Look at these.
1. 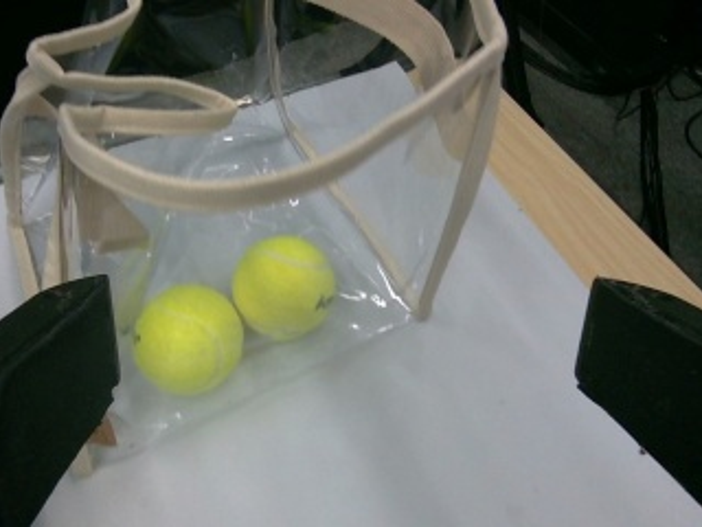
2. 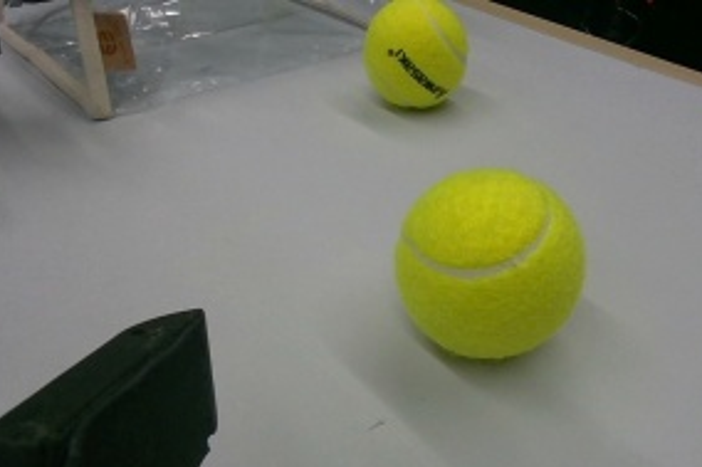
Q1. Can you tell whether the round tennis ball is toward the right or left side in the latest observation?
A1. right

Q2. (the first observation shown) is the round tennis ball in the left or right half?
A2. left

